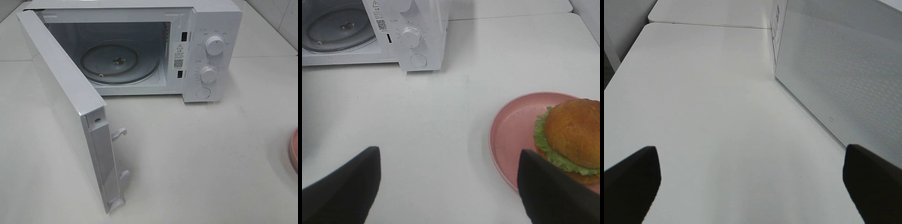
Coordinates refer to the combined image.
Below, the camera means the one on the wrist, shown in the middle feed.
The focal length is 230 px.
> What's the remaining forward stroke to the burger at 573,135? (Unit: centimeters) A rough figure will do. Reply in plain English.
The forward offset of the burger at 573,135 from the gripper's fingertips along the gripper's pointing direction is 15cm.
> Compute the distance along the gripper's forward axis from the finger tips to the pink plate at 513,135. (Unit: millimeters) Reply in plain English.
The pink plate at 513,135 lies ahead of the gripper tips, along the gripper axis, by 246mm.
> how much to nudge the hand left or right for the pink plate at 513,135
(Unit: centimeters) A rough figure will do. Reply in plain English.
Lining my fingers up with the pink plate at 513,135 takes a sideways move of 11cm to the right.
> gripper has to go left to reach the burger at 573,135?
No.
